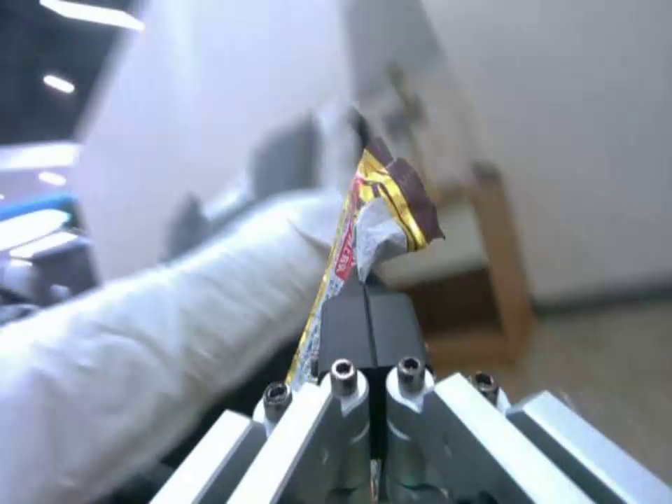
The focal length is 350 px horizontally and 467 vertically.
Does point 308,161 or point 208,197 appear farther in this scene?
point 208,197

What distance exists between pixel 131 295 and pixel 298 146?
842 millimetres

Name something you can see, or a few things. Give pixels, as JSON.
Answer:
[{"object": "wrapper", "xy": [364, 225]}]

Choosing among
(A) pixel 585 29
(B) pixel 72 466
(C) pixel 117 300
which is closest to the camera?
(B) pixel 72 466

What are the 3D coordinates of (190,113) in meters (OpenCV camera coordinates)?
(-0.981, -0.685, 2.318)

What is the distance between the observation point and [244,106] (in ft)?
6.505

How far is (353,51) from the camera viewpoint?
46.43 inches

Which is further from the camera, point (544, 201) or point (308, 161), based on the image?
point (308, 161)

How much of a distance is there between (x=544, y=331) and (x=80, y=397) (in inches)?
50.57

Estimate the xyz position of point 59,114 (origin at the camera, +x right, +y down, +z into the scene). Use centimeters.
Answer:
(-355.2, -128.7, 437.4)

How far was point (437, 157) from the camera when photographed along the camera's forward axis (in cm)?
138.7

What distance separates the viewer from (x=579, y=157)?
1.100 metres

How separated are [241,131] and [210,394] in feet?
4.980

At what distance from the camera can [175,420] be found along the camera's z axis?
2.283 ft

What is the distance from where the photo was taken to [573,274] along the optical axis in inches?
46.01

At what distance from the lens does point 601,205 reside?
108.7cm

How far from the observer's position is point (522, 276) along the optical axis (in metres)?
1.212

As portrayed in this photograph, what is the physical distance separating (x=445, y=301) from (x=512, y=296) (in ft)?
0.982
